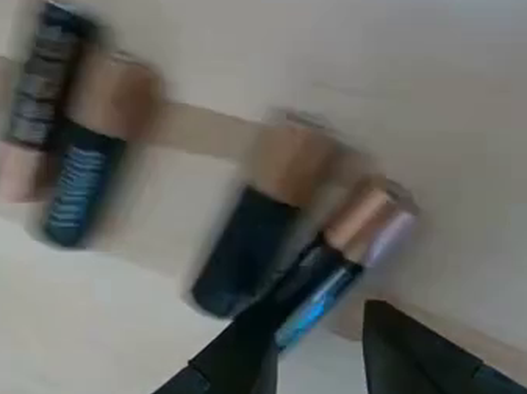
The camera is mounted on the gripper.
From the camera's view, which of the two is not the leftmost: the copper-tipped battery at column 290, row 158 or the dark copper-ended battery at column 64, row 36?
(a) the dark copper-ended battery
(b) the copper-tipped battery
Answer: b
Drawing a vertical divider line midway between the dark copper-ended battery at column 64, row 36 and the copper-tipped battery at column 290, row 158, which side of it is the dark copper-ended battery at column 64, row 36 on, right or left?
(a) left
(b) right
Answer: a
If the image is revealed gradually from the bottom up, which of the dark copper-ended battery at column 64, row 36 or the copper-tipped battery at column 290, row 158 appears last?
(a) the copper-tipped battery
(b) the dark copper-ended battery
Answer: b
